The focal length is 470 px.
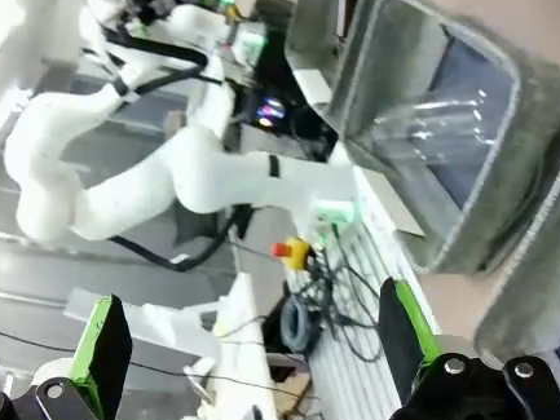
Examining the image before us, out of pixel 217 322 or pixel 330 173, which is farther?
pixel 217 322

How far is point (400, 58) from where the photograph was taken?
1.937 feet

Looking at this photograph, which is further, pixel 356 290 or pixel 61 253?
pixel 61 253

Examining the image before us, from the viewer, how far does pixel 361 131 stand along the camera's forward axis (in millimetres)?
643

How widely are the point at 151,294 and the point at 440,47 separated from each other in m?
3.46

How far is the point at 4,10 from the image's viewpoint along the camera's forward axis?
3465mm

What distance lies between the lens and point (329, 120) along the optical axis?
0.73m

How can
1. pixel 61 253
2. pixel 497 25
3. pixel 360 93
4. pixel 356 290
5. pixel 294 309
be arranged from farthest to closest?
pixel 61 253 → pixel 294 309 → pixel 356 290 → pixel 360 93 → pixel 497 25

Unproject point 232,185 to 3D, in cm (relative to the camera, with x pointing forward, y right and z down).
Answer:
(93.6, -9.5, -4.9)

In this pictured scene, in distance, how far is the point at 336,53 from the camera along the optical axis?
91.8 cm

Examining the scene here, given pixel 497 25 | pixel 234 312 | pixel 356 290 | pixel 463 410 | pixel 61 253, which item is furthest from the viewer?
pixel 61 253

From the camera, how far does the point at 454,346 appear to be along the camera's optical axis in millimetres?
116

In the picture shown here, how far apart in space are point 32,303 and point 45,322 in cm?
18.8

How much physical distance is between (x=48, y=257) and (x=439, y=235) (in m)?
3.56

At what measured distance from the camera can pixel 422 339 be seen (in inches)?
4.51

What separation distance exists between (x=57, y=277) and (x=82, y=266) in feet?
0.77

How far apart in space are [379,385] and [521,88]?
0.66 m

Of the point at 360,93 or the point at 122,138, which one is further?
the point at 122,138

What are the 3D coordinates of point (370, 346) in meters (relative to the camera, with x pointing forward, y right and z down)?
(0.881, 0.178, 0.266)

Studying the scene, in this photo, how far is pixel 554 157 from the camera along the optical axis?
379 millimetres

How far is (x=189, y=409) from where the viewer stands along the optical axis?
3.01 metres

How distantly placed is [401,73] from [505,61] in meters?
0.28

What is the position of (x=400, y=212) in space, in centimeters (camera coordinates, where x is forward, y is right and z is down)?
(53.5, 14.0, 0.4)
